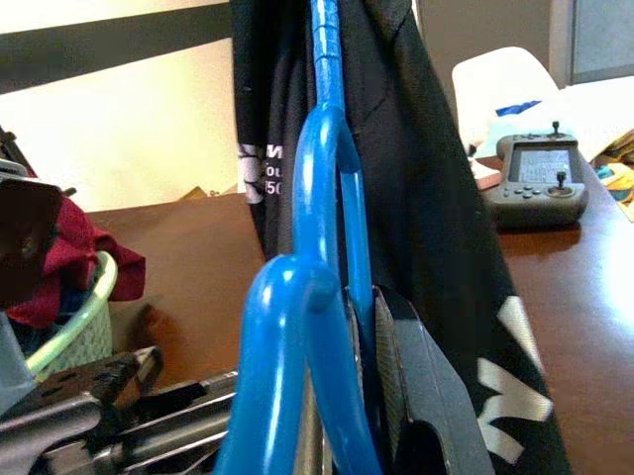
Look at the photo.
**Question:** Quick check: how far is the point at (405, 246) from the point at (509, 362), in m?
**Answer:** ~0.044 meters

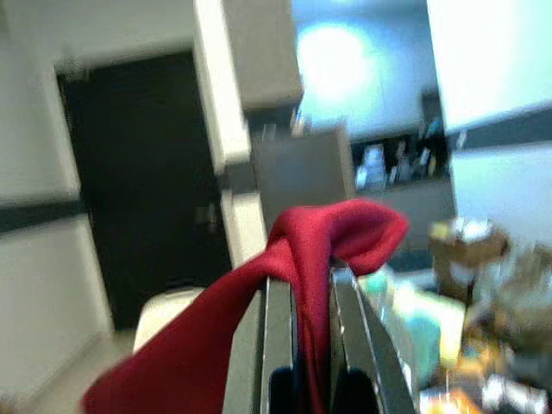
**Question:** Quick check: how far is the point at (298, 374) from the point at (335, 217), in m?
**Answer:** ~0.049 meters

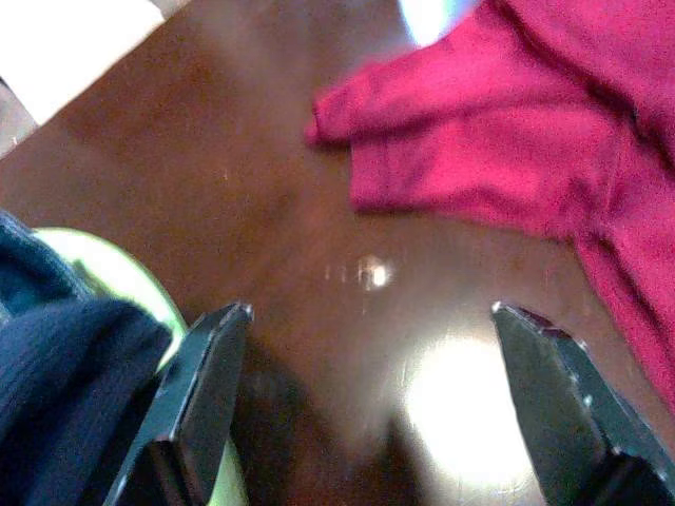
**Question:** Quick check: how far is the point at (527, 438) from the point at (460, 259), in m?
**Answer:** ~0.137 meters

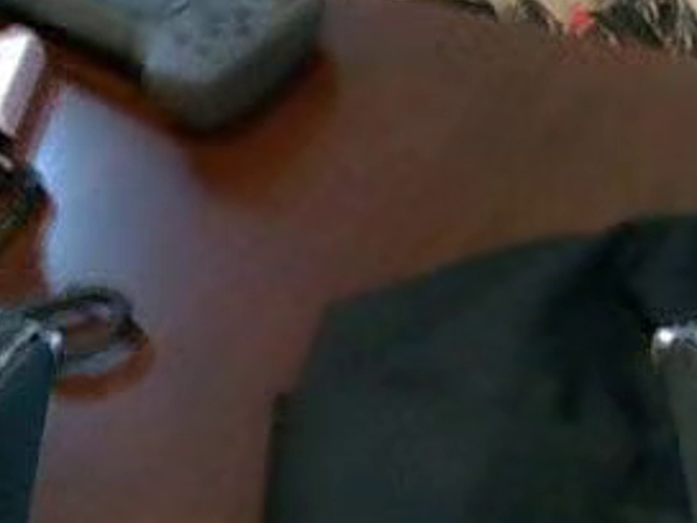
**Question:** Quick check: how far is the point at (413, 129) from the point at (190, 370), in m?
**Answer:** ~0.141 meters

